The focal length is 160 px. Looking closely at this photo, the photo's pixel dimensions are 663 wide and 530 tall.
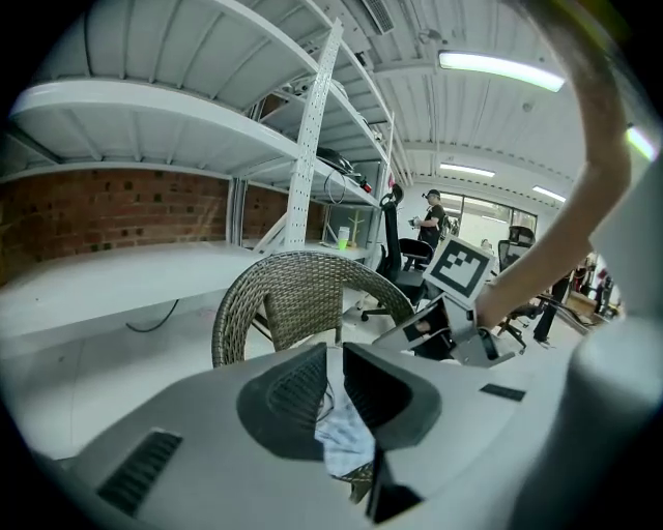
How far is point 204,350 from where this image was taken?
1.841 ft

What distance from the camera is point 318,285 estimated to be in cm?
48.4

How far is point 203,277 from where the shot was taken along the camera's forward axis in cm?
34.2

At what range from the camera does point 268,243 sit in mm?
642

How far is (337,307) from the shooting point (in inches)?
20.57

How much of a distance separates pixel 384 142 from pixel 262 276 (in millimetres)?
3200

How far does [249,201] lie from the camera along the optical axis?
99.1cm

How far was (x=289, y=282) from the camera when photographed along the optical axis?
0.415 meters

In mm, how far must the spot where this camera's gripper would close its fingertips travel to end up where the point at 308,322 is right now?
374

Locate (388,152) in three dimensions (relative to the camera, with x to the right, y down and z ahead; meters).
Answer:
(0.536, -1.042, 1.172)

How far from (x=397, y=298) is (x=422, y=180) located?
5.205 m

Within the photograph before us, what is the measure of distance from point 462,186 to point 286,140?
544.1cm

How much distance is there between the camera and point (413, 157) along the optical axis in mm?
3135

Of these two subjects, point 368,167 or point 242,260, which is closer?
point 242,260

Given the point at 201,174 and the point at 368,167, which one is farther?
the point at 368,167

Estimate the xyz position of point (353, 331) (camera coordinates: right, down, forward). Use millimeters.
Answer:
(194, 510, 1189)

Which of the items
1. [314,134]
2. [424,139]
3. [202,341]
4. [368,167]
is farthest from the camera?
[424,139]

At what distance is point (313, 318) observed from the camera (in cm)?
47.1

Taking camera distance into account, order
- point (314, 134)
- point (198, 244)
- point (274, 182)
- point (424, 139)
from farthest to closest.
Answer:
point (424, 139) > point (274, 182) > point (198, 244) > point (314, 134)

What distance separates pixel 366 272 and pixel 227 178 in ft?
3.075

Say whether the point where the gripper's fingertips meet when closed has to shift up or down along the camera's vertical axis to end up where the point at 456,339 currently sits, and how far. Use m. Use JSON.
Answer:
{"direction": "down", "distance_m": 0.024}

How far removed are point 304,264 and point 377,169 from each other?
1.385 meters

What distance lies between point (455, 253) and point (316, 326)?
42.9cm

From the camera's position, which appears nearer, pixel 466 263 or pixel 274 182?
pixel 466 263

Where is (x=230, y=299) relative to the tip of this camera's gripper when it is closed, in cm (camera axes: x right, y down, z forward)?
(-18.0, 0.2, 13.4)

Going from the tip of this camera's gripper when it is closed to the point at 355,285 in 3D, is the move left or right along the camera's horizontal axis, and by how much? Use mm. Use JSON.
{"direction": "right", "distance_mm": 84}

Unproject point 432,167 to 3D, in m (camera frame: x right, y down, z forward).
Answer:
(2.753, -2.703, 3.309)
